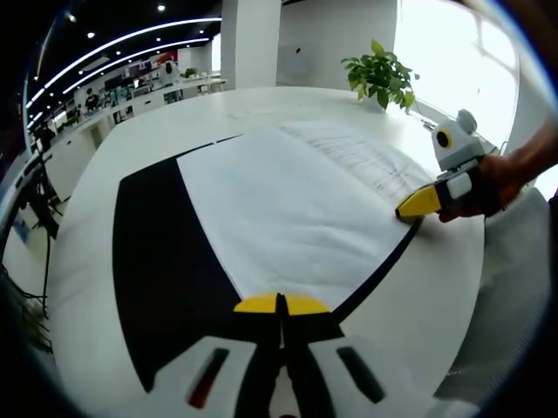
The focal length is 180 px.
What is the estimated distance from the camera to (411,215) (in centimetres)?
15.6

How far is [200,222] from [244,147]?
0.514ft

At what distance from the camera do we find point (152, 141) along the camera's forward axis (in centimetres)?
32.5

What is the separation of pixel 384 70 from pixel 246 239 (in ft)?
3.080

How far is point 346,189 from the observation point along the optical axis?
0.204m

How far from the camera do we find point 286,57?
8.321ft

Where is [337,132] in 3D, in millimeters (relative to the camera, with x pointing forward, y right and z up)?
(348, 119, 160)

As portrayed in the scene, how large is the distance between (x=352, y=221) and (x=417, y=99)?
249.4cm

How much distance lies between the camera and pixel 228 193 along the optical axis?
0.197 meters

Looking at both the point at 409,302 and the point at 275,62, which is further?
the point at 275,62

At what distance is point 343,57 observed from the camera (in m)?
1.886

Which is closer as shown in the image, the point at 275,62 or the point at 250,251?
the point at 250,251

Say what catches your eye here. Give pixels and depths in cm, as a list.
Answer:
- potted plant [384, 79]: 57.7 cm
- black cover [157, 279]: 12.0 cm

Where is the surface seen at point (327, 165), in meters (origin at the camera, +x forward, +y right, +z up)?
(0.239, 0.063, 0.059)

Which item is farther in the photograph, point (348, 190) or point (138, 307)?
point (348, 190)

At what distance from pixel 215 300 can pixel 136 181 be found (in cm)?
22.8

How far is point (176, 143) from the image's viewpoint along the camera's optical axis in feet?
1.002

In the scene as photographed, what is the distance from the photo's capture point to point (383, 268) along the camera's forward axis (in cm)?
13.7
